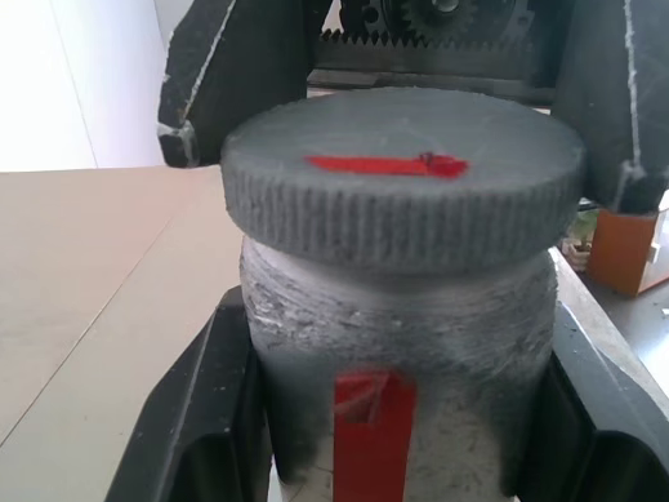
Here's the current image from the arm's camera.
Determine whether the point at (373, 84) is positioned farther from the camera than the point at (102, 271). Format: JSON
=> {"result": false}
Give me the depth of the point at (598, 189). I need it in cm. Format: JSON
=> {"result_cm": 6.3}
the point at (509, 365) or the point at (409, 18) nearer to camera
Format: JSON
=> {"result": "point at (509, 365)"}
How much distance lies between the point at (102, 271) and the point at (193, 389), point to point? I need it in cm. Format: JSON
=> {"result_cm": 43.3}
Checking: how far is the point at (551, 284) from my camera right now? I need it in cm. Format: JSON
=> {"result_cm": 6.4}
